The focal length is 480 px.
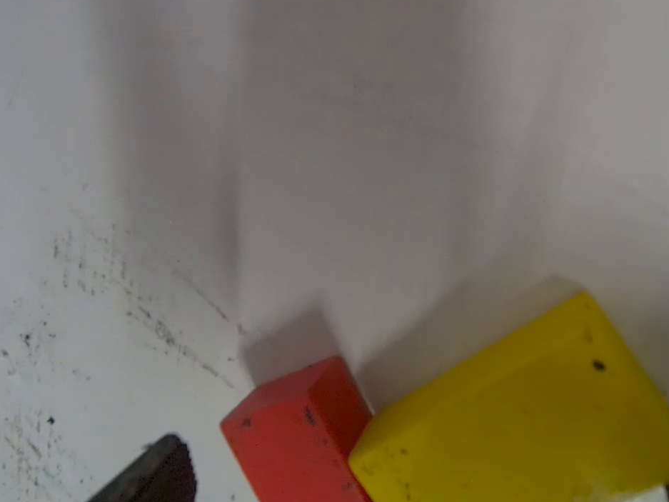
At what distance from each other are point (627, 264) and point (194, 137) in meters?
0.101

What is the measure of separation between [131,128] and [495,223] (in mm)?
95

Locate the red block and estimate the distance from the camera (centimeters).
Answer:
(318, 490), 11.8 centimeters

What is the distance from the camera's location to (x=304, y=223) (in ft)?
0.380

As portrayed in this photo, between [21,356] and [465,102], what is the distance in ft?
0.552

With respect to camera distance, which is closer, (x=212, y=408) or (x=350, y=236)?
(x=350, y=236)

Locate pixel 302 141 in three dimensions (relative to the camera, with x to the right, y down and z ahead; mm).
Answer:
(-6, -23, 109)

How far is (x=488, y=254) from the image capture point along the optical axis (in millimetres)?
96

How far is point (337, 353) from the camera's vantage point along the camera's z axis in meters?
0.123

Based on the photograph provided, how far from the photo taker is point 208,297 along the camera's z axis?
13.8 cm

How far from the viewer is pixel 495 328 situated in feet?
0.329

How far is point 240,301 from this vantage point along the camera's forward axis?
0.133 metres

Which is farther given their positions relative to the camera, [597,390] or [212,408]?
[212,408]

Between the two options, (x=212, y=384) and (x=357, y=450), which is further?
(x=212, y=384)

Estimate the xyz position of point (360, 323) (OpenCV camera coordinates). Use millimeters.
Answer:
(7, 16, 117)

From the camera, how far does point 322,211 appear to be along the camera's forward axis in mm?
112

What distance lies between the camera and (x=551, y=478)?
0.089 meters

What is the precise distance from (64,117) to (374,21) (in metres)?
0.093
